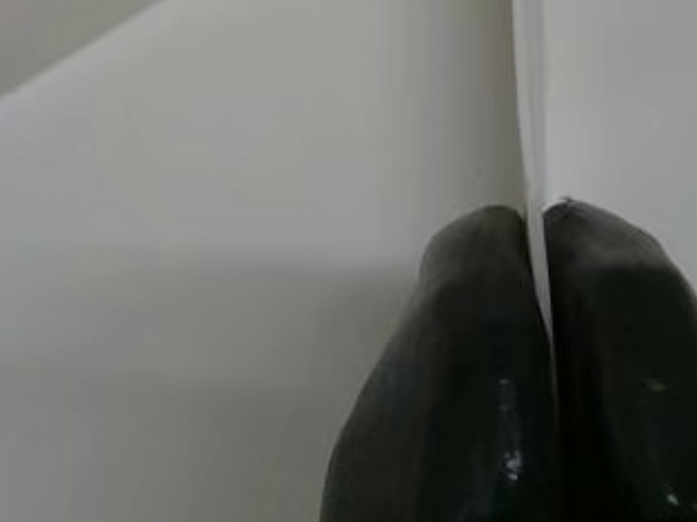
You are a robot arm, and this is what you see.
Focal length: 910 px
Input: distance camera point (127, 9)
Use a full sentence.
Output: As far as I can tell, point (127, 9) is 16.6cm from the camera.
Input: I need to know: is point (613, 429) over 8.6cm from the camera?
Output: No.
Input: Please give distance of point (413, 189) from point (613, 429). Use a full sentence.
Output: The estimated distance from point (613, 429) to point (413, 189) is 7.3cm.
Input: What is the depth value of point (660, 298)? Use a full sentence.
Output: Point (660, 298) has a depth from the camera of 6.9cm.
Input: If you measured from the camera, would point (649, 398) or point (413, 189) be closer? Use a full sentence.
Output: Between point (649, 398) and point (413, 189), the one closer to the camera is point (649, 398).
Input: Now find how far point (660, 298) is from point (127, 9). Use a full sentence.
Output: The straight-line distance between point (127, 9) and point (660, 298) is 12.6cm.
